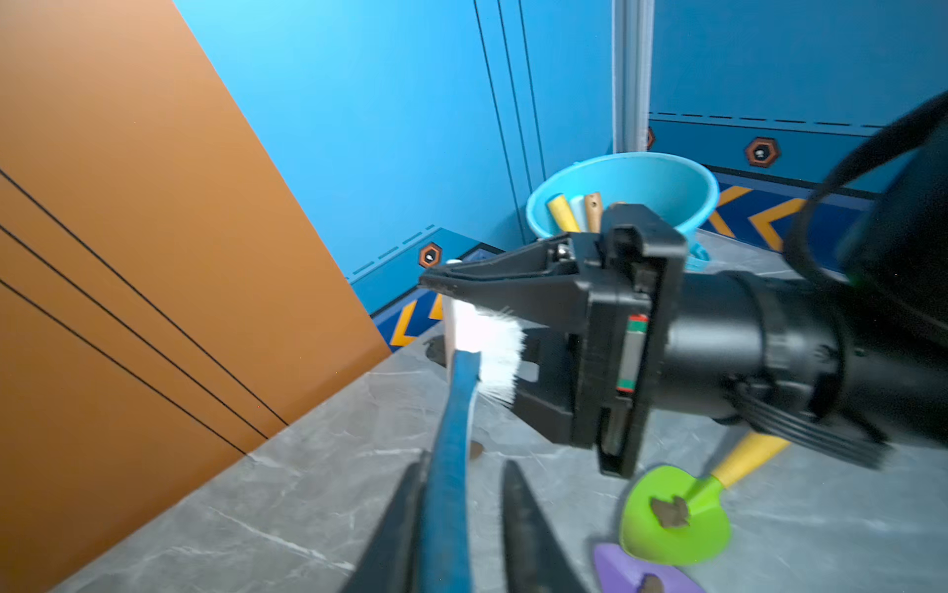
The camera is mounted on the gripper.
Q1. If the photo were cut vertically halfway between the brush located at (482, 334) and the yellow hand trowel located at (689, 544), would the brush located at (482, 334) be on the right or left piece? Format: JSON
A1. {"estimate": "left"}

Q2. A list of the two items meant to run from left to right was accidentally written right to left. Which item heads that mistaken list, the brush located at (482, 334) or the yellow hand trowel located at (689, 544)? Format: JSON
A2. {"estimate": "the yellow hand trowel"}

Q3. Would `dist(the yellow hand trowel located at (689, 544)) < dist(the brush located at (482, 334))` evaluate to true, with dist measured from the camera? Format: JSON
A3. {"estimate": "no"}

